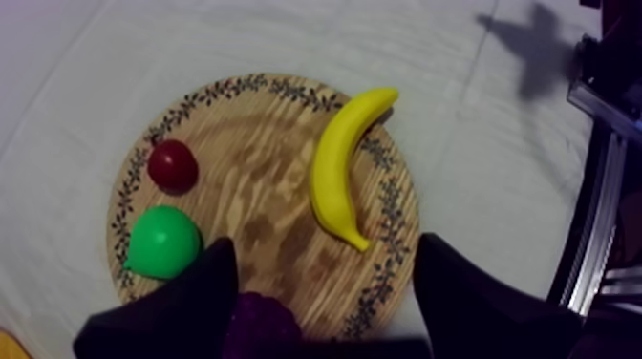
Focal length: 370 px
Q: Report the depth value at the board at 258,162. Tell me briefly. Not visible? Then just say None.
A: Roughly 37.4 centimeters.
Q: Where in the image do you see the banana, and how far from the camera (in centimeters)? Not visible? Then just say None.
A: 340,172, 32.4 centimeters
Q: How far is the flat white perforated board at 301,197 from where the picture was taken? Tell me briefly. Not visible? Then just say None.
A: None
